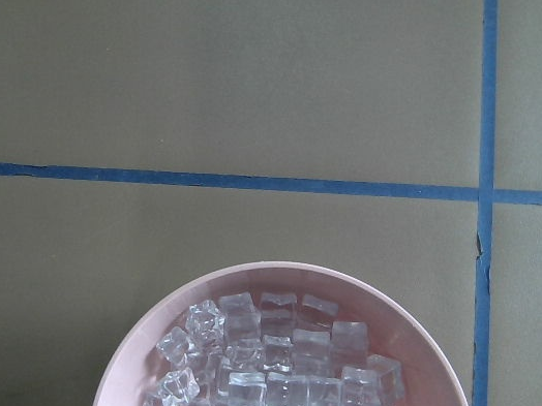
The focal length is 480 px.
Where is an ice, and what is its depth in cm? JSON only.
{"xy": [285, 389], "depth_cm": 29.2}
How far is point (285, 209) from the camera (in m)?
0.358
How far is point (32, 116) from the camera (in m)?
0.380
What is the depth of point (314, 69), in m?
0.366
